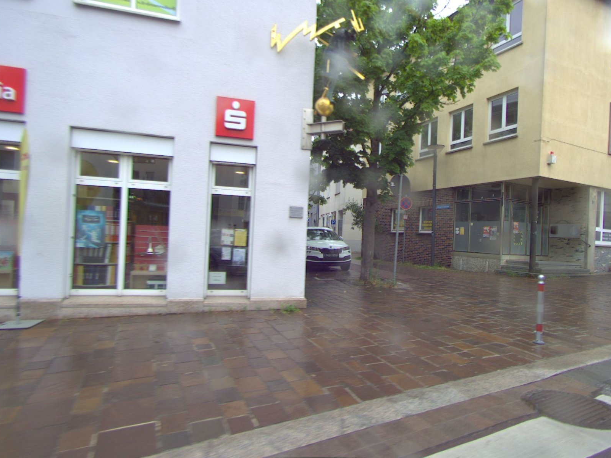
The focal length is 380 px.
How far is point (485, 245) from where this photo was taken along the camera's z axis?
14.6 metres

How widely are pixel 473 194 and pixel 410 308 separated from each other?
5990mm

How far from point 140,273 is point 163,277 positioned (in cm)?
44

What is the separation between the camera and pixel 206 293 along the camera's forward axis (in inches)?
266

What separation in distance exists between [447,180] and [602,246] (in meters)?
6.53

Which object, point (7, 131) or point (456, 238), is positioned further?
point (456, 238)

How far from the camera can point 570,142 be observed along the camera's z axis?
13.4 metres

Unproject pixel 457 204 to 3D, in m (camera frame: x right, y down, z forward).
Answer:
(6.72, -1.04, 16.35)

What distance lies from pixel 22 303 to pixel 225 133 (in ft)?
13.1

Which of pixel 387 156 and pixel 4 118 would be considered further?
pixel 387 156

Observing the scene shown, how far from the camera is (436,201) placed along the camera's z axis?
16974 mm

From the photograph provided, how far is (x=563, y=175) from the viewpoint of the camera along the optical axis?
13.2 m

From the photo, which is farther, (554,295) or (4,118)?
(4,118)

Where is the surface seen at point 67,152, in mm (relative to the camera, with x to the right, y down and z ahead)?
(-3779, -1169, 6154)

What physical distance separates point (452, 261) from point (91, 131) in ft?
46.8

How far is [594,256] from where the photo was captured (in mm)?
14376

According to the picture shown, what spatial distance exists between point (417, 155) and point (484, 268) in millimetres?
6385

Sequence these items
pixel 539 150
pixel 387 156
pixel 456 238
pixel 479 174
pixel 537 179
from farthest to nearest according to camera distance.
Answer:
pixel 456 238, pixel 479 174, pixel 537 179, pixel 539 150, pixel 387 156

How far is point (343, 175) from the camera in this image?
10.4 meters

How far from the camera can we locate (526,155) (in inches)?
509

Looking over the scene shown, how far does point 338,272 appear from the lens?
12.5 metres

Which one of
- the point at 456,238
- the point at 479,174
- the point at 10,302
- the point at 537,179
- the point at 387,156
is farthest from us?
the point at 456,238

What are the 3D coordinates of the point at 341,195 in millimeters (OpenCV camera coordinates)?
(3062, -2682, 31101)
